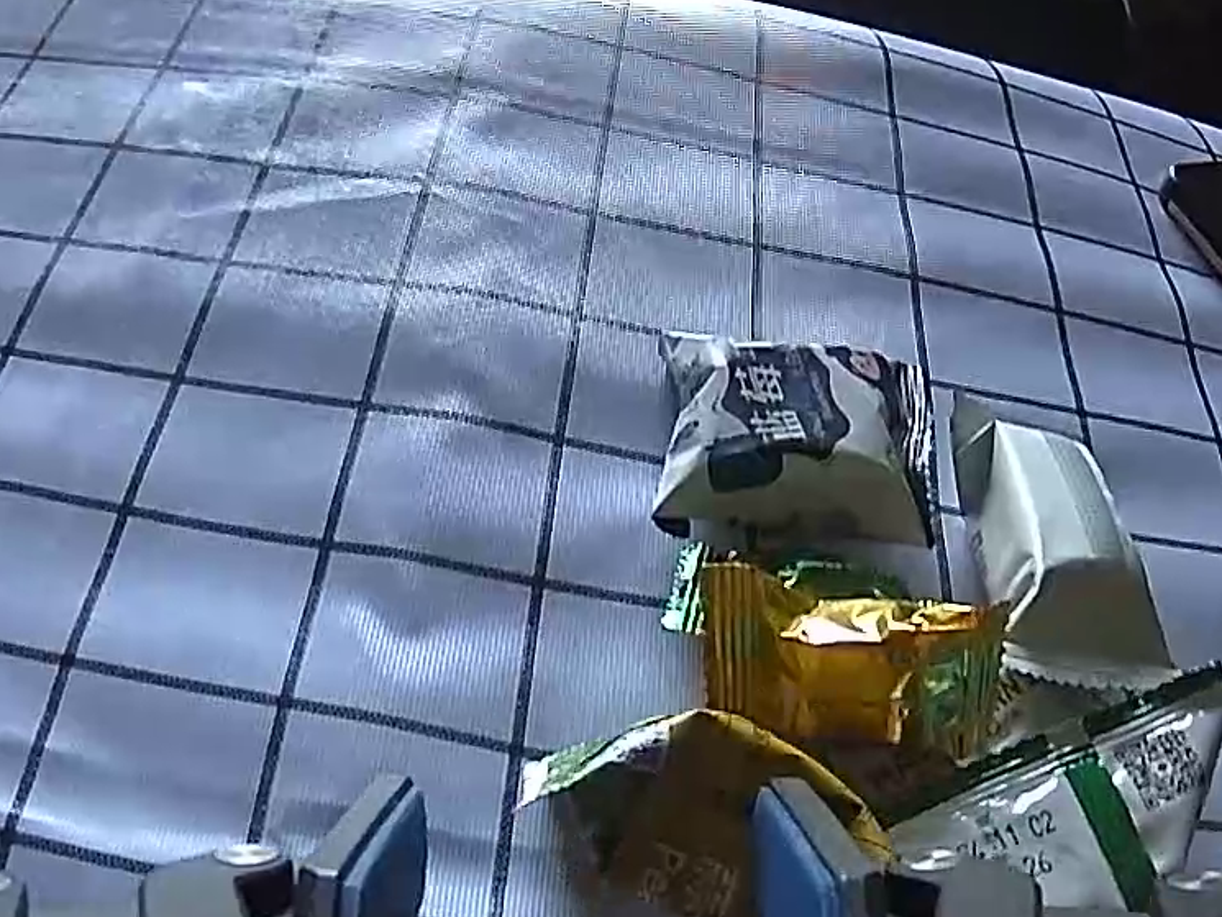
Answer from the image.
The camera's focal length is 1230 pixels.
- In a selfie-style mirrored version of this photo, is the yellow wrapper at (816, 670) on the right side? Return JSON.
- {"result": "no"}
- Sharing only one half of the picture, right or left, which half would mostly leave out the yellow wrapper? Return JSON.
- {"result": "left"}
